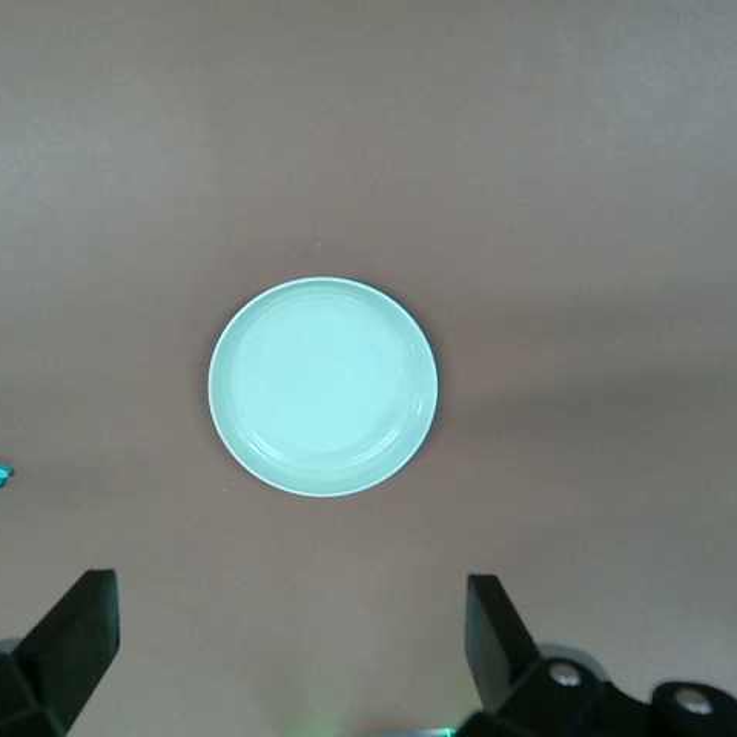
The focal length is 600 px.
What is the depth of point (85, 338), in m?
0.525
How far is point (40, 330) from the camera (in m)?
0.522
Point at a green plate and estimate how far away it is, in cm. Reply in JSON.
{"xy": [324, 384], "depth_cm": 53.4}
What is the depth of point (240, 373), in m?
0.524
